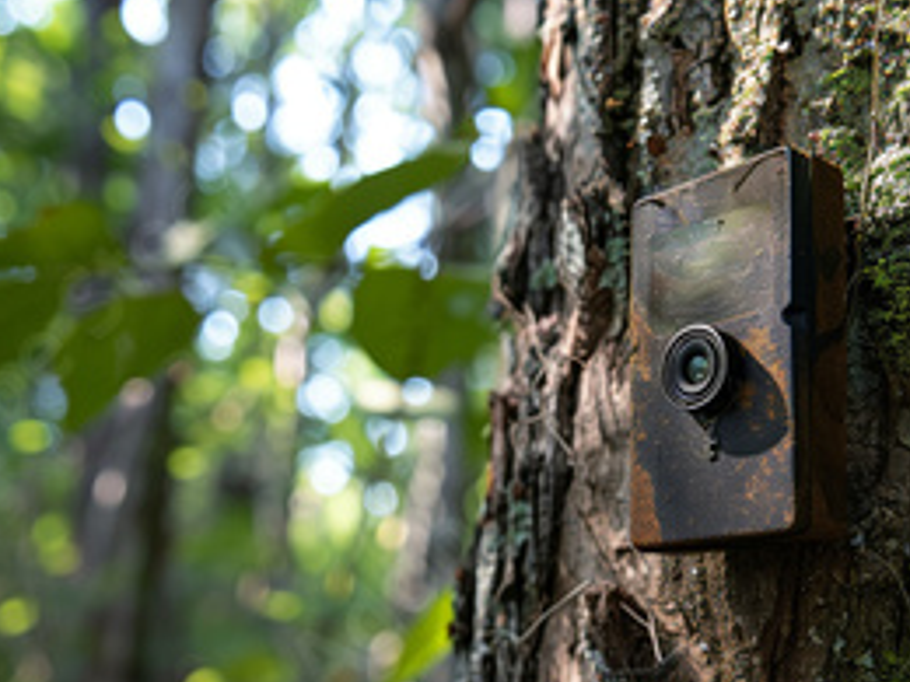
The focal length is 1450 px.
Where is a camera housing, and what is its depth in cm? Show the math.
Pixel: (740, 354)
Edge pixels: (726, 543), (754, 159)
Apparent span = √((754 - 726)² + (543 - 159)²) = 385 px
Real span ≈ 12.5 cm
Depth = focal length · real span / apparent span = 1450 · 12.5 / 385 = 47.1 cm
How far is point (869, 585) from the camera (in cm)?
46.9
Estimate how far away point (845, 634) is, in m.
0.470
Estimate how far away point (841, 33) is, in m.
0.507
